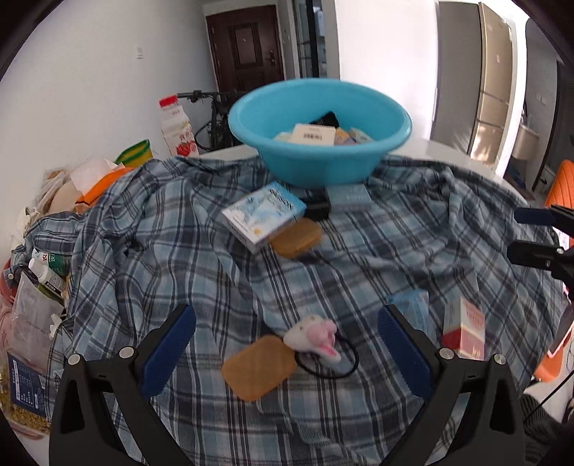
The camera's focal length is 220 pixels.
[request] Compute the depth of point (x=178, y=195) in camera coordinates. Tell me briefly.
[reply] The camera is 27.6cm from point (x=178, y=195).
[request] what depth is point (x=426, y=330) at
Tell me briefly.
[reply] Roughly 15.2cm from the viewpoint.
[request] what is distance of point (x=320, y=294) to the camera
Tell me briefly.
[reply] Close to 22.5cm.
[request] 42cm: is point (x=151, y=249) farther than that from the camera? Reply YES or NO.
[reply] NO
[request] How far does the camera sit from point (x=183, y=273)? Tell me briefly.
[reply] It's about 21.3cm away.
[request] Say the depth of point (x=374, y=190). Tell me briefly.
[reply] Looks like 33.5cm.
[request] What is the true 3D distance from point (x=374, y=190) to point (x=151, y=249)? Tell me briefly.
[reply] ~34.0cm
